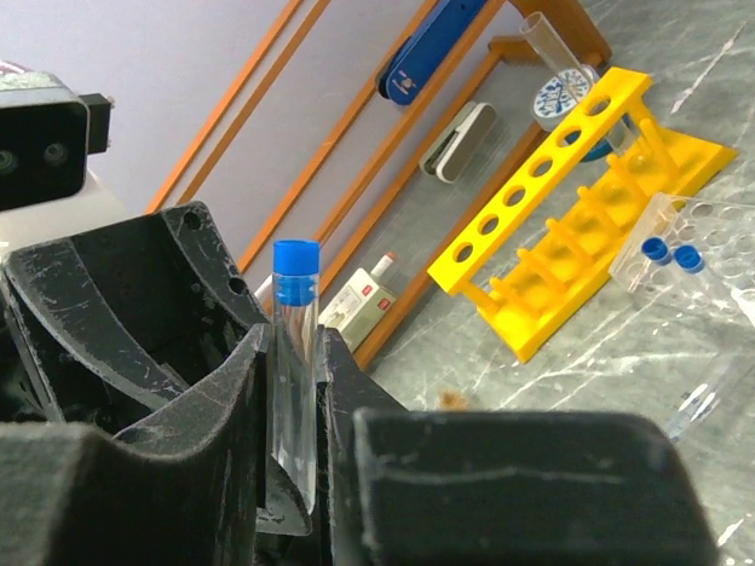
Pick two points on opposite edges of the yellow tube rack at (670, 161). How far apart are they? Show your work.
True span ≈ 21.2 cm
Edge pixels: (484, 317), (660, 126)
Span in pixels = sqrt((660 - 484)^2 + (317 - 126)^2) = 260 px
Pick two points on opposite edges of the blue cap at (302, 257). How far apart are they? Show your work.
True span ≈ 1.2 cm
Edge pixels: (273, 256), (319, 258)
Span in pixels = sqrt((319 - 273)^2 + (258 - 256)^2) = 46 px
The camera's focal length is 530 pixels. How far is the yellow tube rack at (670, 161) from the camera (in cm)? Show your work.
Distance from the camera = focal length * true span / span in pixels = 530 * 21.2 / 260 = 43.2 cm
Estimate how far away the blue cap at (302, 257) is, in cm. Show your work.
Distance from the camera = focal length * true span / span in pixels = 530 * 1.2 / 46 = 13.8 cm
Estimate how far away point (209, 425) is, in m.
0.079
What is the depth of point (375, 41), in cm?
66.3
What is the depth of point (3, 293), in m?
0.172
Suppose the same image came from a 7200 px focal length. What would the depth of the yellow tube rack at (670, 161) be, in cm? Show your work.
Distance from the camera = focal length * true span / span in pixels = 7200 * 21.2 / 260 = 587.1 cm
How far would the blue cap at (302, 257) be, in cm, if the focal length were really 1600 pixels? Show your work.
Distance from the camera = focal length * true span / span in pixels = 1600 * 1.2 / 46 = 41.7 cm
